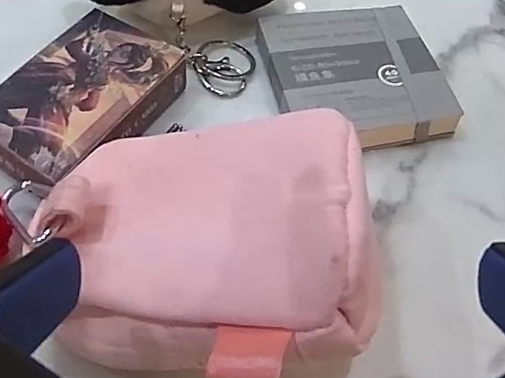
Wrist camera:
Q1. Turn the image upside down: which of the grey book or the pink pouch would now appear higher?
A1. the pink pouch

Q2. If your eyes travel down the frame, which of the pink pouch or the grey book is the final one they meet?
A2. the pink pouch

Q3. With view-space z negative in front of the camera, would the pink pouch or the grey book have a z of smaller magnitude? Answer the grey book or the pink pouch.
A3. the pink pouch

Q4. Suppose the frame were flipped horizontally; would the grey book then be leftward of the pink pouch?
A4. yes

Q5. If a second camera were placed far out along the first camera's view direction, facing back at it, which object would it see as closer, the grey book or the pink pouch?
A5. the grey book

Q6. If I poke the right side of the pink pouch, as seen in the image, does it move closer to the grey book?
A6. no

